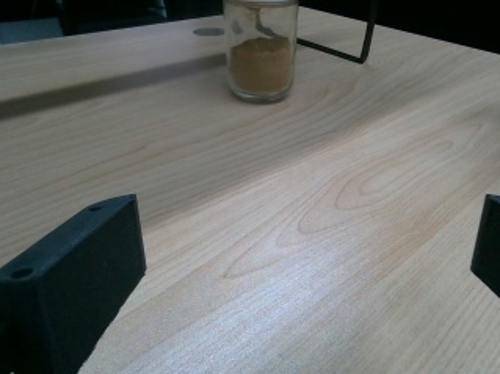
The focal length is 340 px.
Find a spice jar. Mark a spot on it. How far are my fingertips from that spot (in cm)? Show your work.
Where the fingertips would meet: at (301, 209), depth ≈ 11.4 cm
Spice jar: at (259, 49), depth ≈ 21.6 cm
Ahead = object depth - fingertip depth = 21.6 - 11.4 = 10.2 cm
Right of the fingertips ≈ -1.8 cm
Down from the fingertips ≈ -9.5 cm
Total distance = √(ahead² + right² + down²) = √(10.2² + (-1.8)² + (-9.5)²) = 14.1 cm
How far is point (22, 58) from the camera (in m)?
0.309
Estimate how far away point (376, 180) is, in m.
0.168
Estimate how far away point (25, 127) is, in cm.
20.3
